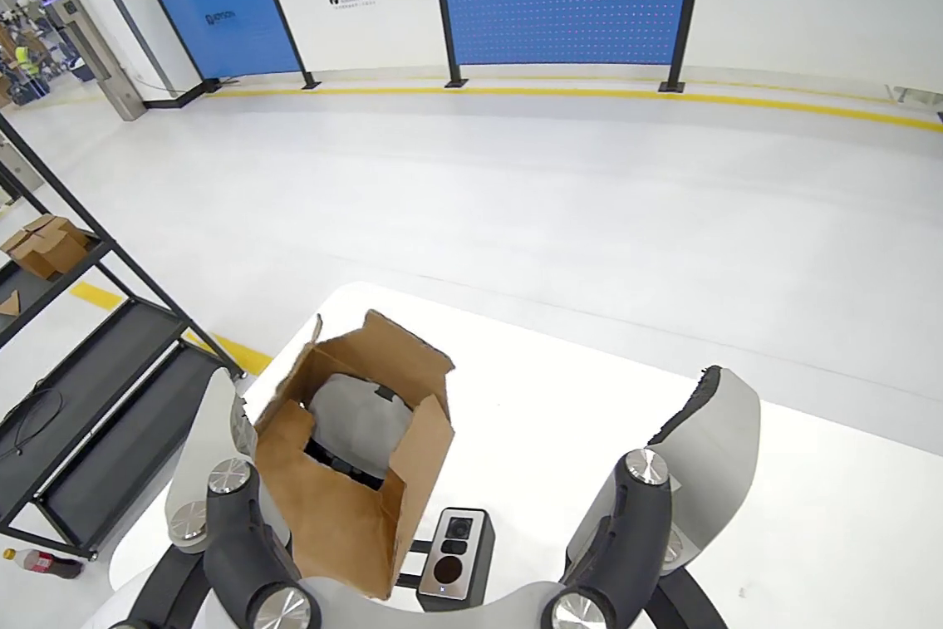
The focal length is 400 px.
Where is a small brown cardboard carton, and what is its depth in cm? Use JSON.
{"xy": [343, 519], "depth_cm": 17.6}
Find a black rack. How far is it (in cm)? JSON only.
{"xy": [110, 376], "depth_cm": 113.9}
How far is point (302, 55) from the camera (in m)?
3.035
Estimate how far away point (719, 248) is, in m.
1.480
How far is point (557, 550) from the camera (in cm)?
43.5
